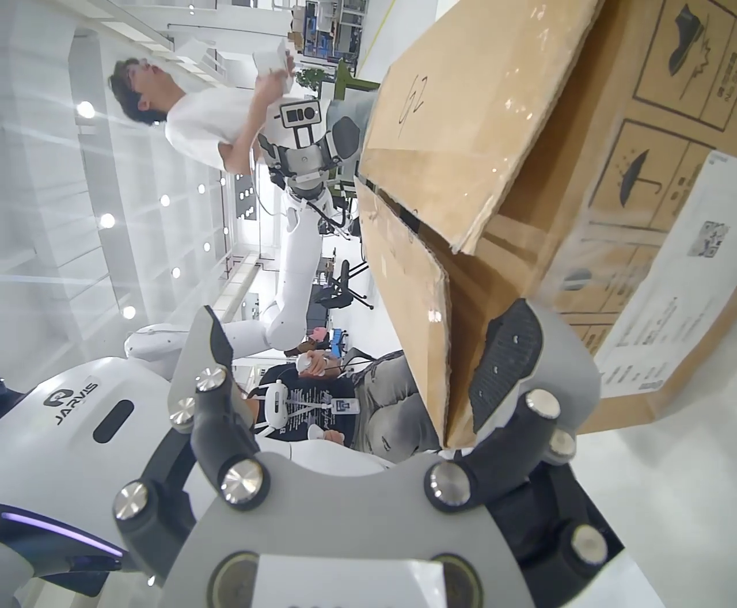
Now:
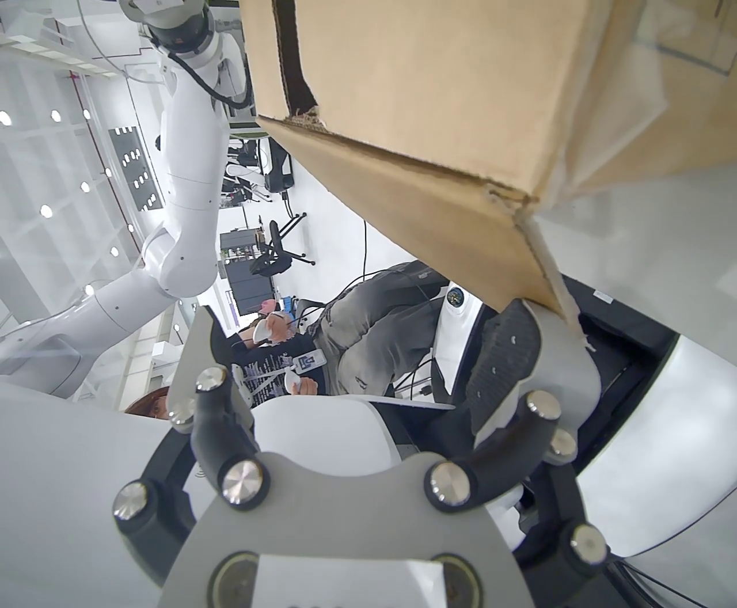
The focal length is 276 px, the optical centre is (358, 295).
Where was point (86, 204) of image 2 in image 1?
[198, 202]
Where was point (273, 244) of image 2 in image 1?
[340, 280]
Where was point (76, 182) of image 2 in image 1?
[196, 183]
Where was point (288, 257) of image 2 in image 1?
[350, 295]
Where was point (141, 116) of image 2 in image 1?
hidden
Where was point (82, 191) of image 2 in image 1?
[197, 191]
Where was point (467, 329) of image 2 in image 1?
hidden
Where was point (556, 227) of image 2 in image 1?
hidden
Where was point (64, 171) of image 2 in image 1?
[190, 172]
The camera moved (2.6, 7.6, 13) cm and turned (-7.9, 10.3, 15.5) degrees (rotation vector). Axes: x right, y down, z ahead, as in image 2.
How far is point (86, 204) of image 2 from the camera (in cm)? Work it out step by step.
Match in image 1: (198, 202)
Lens distortion: too large to triangulate
Depth by eye ≈ 497.9 cm
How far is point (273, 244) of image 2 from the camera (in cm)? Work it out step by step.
Match in image 1: (340, 280)
Lens distortion: small
Without the rotation = (340, 280) rotated by (7.9, -10.3, -15.5) degrees = (280, 253)
Shift in y = 253 - 244 = 9 px, too small to triangulate
Depth by eye ≈ 300.6 cm
